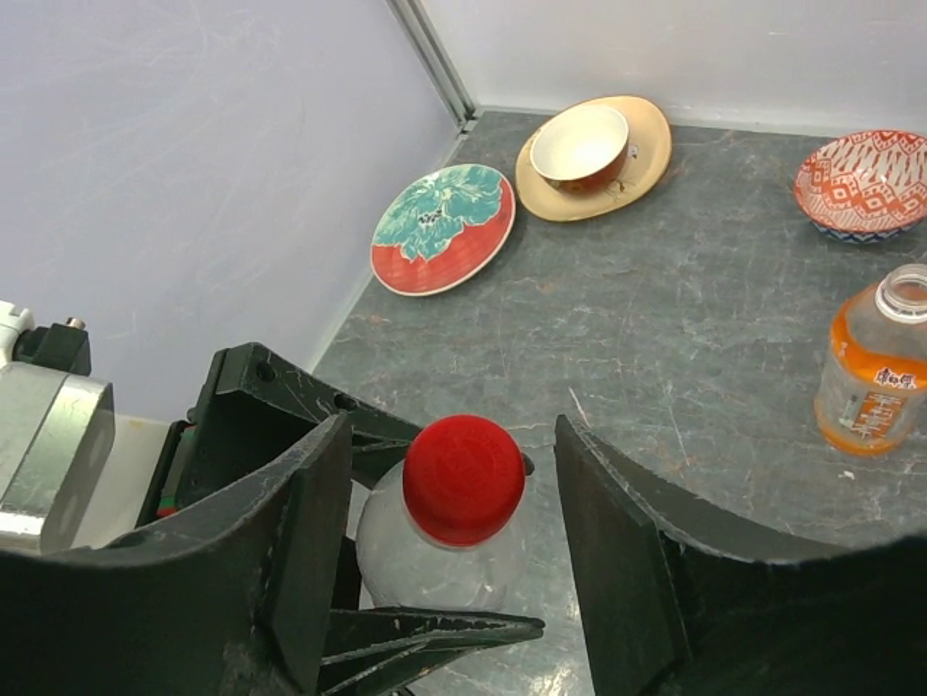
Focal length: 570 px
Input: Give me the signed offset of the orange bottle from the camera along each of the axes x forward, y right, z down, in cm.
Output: (34.4, 25.4, 1.9)
